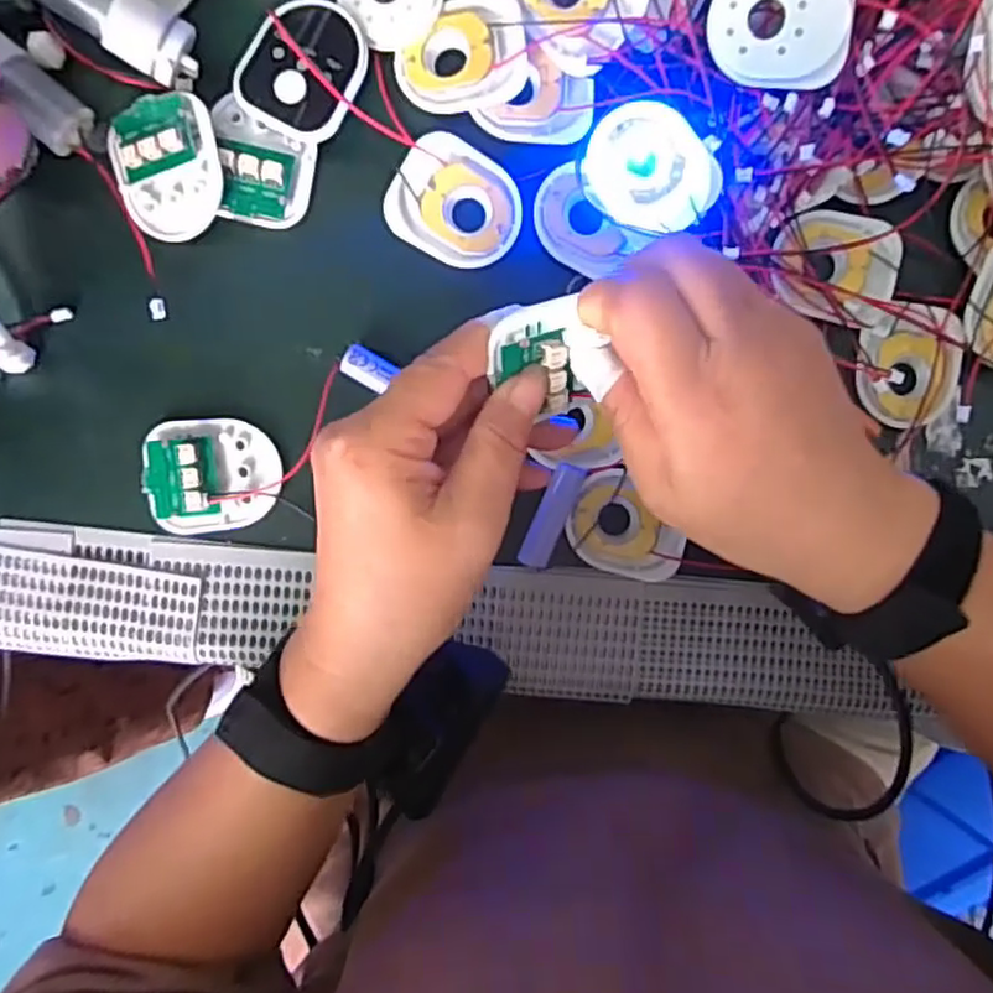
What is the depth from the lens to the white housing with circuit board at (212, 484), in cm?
35.2
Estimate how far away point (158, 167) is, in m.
0.336
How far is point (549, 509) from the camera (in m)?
0.355
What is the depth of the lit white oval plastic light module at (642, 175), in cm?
34.8
